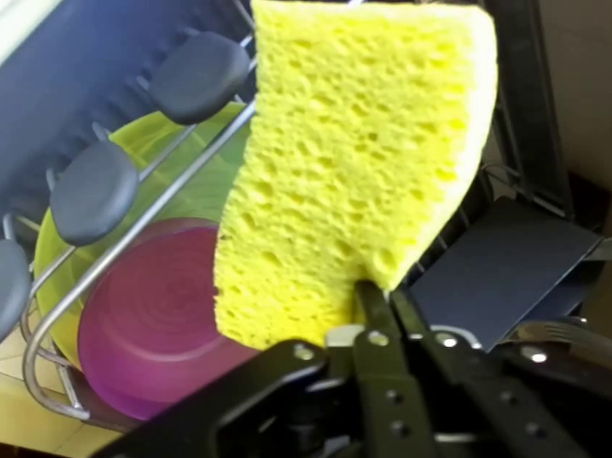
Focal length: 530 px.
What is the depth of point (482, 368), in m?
0.114
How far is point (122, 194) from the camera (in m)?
0.194
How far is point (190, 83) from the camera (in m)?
0.202
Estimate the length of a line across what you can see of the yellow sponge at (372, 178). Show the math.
Physical span ~ 6.5 cm
Opposite edges: (244, 160), (465, 192)
Span in the image = sqrt((465 - 244)**2 + (192 - 160)**2) = 223 px
